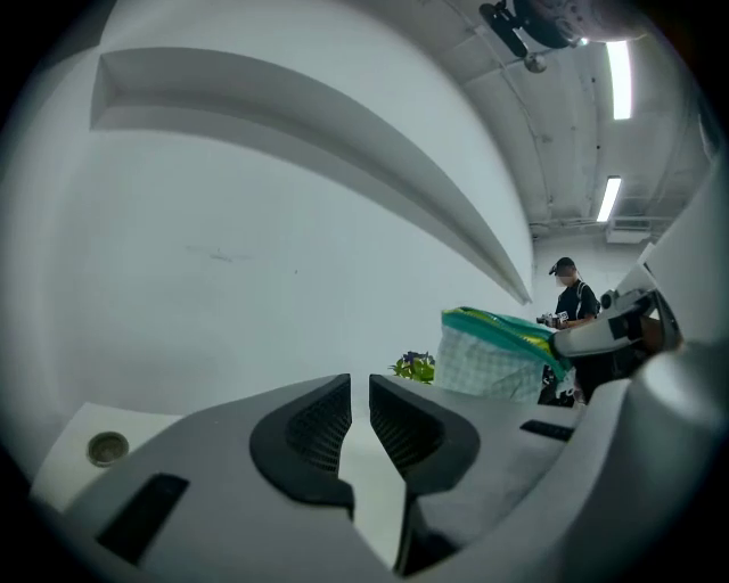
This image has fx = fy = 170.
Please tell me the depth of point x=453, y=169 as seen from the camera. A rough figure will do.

Roughly 55 centimeters.

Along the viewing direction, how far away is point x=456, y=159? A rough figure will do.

Roughly 57 centimeters.

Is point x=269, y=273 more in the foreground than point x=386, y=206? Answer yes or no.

Yes.

